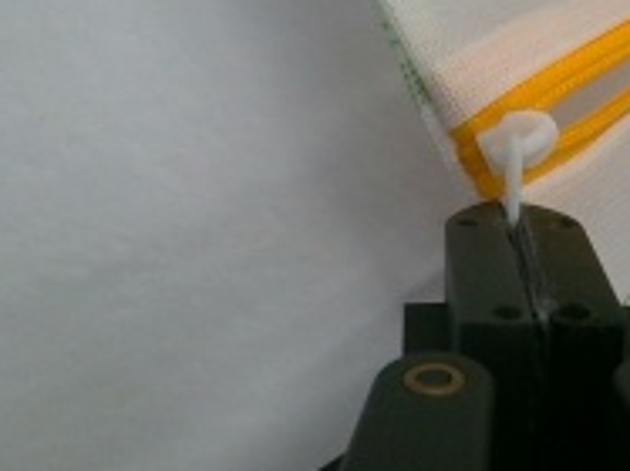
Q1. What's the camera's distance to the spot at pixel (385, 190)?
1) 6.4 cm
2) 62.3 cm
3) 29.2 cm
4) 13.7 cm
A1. 4) 13.7 cm

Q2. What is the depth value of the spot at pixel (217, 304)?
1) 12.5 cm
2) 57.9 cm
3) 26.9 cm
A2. 1) 12.5 cm

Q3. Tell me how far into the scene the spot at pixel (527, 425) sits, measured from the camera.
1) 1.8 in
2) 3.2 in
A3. 2) 3.2 in

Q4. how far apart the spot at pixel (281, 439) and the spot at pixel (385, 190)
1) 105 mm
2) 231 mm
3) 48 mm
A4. 3) 48 mm

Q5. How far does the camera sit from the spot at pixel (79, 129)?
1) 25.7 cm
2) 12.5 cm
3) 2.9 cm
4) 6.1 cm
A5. 2) 12.5 cm

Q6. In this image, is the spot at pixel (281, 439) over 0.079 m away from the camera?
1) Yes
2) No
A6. 1) Yes

